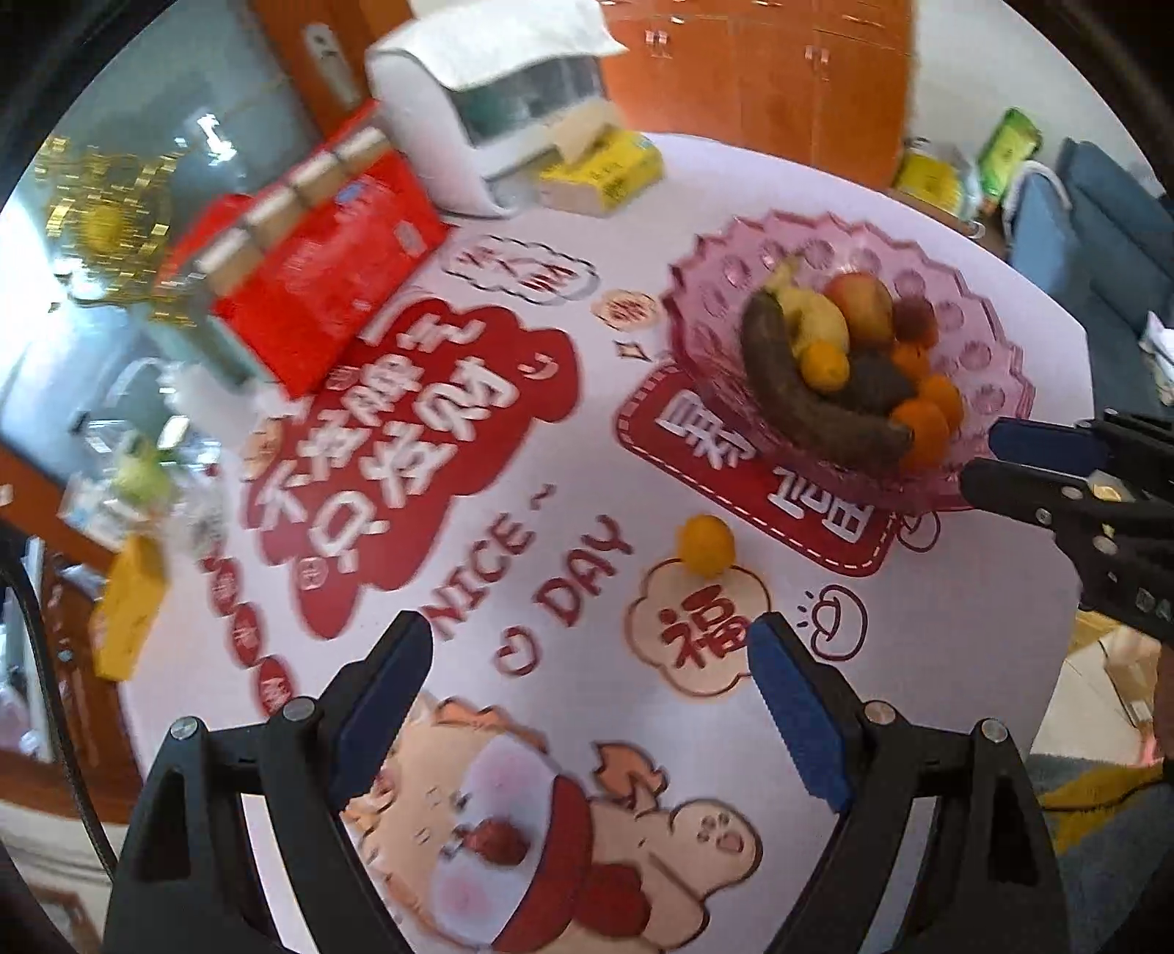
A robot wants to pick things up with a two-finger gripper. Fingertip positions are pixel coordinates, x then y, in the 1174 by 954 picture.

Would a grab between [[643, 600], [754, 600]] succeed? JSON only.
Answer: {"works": false, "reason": "misses"}

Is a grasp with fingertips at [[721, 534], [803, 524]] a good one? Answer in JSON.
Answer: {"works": false, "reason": "finger_hits_object"}

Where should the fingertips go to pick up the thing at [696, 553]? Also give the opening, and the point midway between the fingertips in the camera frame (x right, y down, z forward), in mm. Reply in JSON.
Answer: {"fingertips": [[660, 545], [751, 560]], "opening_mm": 56, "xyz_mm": [72, 32, 259]}

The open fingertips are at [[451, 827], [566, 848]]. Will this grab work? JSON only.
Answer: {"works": true}

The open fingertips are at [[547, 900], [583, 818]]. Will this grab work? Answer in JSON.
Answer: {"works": false, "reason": "misses"}

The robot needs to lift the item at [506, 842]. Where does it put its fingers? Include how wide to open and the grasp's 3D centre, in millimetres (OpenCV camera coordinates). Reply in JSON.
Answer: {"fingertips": [[477, 804], [537, 870]], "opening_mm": 54, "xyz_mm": [-45, 198, 206]}

